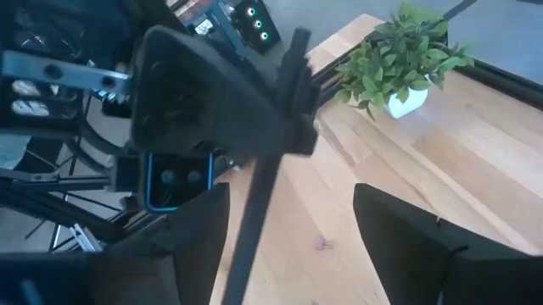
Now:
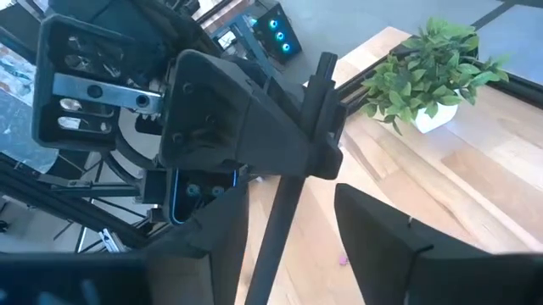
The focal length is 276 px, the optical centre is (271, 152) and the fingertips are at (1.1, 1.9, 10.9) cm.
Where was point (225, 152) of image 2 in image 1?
[200, 133]
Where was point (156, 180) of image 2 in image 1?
[128, 168]
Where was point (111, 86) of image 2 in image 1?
[71, 67]
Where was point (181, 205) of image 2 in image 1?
[157, 191]
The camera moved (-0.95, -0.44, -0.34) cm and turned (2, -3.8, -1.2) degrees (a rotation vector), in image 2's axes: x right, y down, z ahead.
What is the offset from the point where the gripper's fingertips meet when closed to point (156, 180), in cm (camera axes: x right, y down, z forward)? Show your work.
In image 1: (128, 168)
Lens distortion: small
Corrected for the turn = (128, 168) rotated by (-2, 3.8, 1.2) degrees = (150, 174)
Disparity in x = 150 - 156 = -6 px, too small to triangulate
Depth by eye ≈ 17.5 cm
Right of the camera = (x - centre x) * depth / focal length = (156 - 271) * 17.5 / 276 = -7.3 cm
Down from the camera = (y - centre y) * depth / focal length = (180 - 152) * 17.5 / 276 = 1.8 cm
Offset = (right, down, depth) - fingertips = (-7.3, 1.8, 17.5) - (1.1, 1.9, 10.9) = (-8.4, -0.1, 6.6) cm
Between the fingers? no
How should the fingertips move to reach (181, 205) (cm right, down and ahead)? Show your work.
In image 1: (157, 191)
Lens distortion: too large to triangulate
Depth by eye ≈ 17.1 cm
Right of the camera = (x - centre x) * depth / focal length = (181 - 271) * 17.1 / 276 = -5.6 cm
Down from the camera = (y - centre y) * depth / focal length = (205 - 152) * 17.1 / 276 = 3.3 cm
Offset = (right, down, depth) - fingertips = (-5.6, 3.3, 17.1) - (1.1, 1.9, 10.9) = (-6.7, 1.4, 6.2) cm
Between the fingers? no
